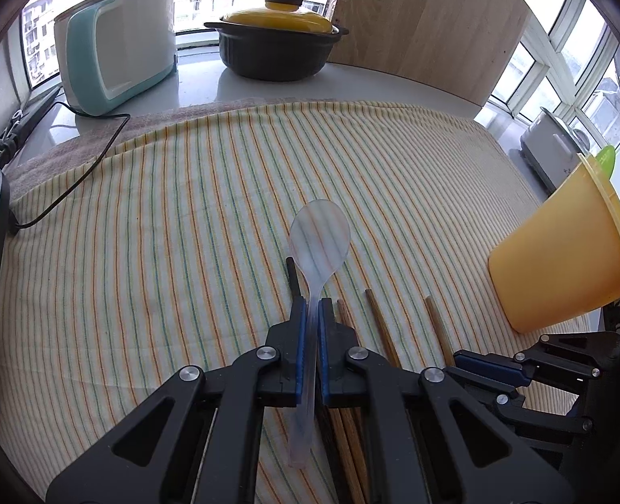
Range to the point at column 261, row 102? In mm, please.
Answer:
214
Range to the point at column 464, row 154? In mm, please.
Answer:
271
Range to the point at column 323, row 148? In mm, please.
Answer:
199
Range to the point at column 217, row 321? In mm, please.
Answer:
119
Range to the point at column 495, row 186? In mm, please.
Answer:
259
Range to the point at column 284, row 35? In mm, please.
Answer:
186
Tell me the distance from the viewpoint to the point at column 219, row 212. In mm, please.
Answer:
148
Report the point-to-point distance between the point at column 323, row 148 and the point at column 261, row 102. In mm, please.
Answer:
88
